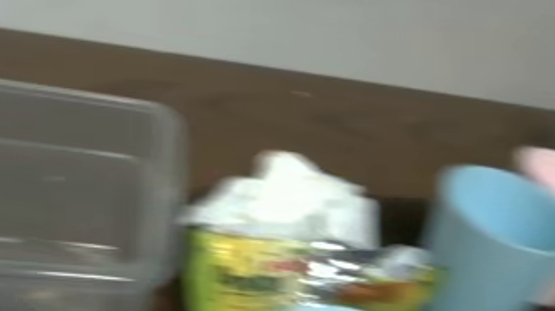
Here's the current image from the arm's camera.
Along the viewing direction, how far away is the point at (421,103)? In cm, please. Round it. Tell me briefly. Answer: Roughly 64 cm.
Distance of the point at (474,50) from the lens? In cm, please. Round it. Tell me briefly. Answer: The point at (474,50) sits about 65 cm away.
What's the depth of the point at (534,265) in this frame? In cm, please. Round it. Tell me briefly. Answer: 29 cm, roughly.
Could you estimate how far the point at (225,105) is from the camera? In cm, please. Round it. Tell me briefly. Answer: Depth: 53 cm.
How far is the point at (543,159) from where the picture was taken? In cm, please. Round it. Tell me briefly. Answer: 38 cm or so.
Which lies at the greater depth: the point at (200,122) or the point at (156,297)? Tell me briefly. Answer: That would be the point at (200,122).
